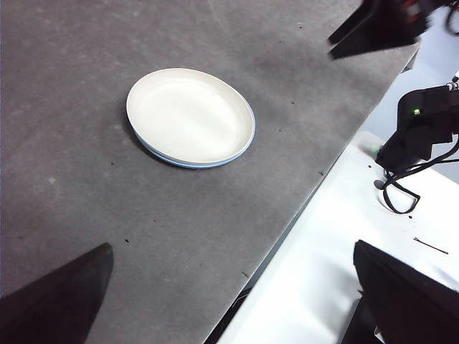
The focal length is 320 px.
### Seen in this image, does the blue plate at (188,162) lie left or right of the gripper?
Left

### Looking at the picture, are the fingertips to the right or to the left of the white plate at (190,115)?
Right

